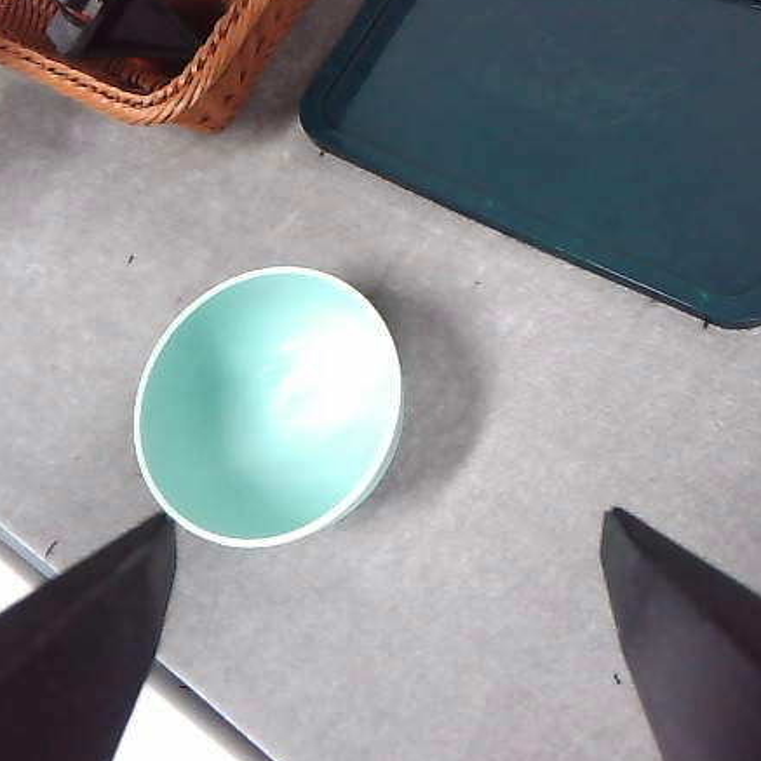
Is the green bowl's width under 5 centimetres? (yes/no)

No

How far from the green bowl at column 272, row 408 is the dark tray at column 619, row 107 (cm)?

22.3 centimetres

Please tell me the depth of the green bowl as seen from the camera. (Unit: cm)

38.7 centimetres

